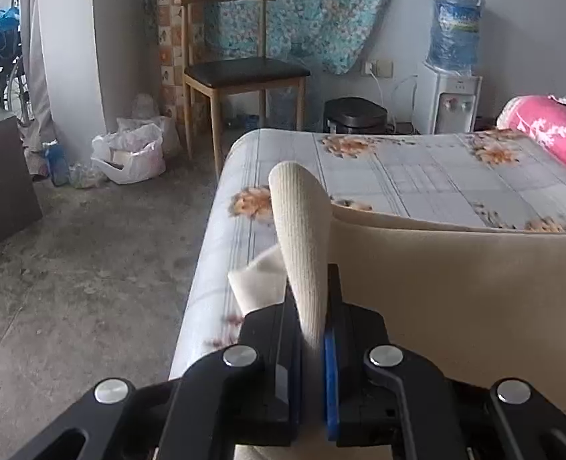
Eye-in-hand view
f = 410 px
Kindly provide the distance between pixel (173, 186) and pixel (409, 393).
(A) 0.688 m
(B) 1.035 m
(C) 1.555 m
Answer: C
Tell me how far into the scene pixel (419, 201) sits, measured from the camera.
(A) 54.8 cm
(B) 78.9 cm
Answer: A
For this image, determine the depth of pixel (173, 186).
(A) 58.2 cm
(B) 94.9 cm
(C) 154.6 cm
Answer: C
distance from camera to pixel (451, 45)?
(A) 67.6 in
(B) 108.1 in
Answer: A
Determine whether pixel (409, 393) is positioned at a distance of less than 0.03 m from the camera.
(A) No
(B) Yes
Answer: A
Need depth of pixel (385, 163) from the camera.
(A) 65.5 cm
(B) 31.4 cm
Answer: A
